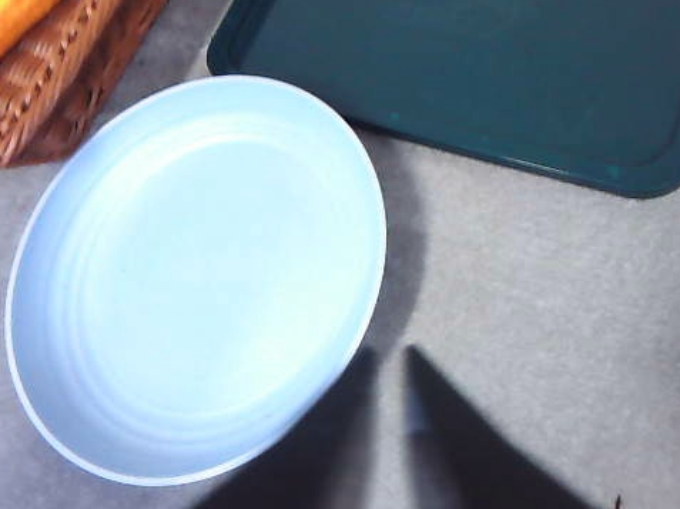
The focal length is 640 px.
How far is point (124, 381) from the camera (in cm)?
31.8
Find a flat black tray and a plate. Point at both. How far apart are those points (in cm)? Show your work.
Flat black tray: pixel (492, 12), depth ≈ 33.5 cm
Plate: pixel (197, 271), depth ≈ 33.0 cm
Gap in the image plane ≈ 20.3 cm
Depth gap = 33.5 − 33.0 = 0.5 cm
Total distance = √(gap in the image plane² + depth gap²) = √(20.3² + 0.5²) = 20.3 cm
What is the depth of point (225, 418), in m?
0.293
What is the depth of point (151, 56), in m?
0.397
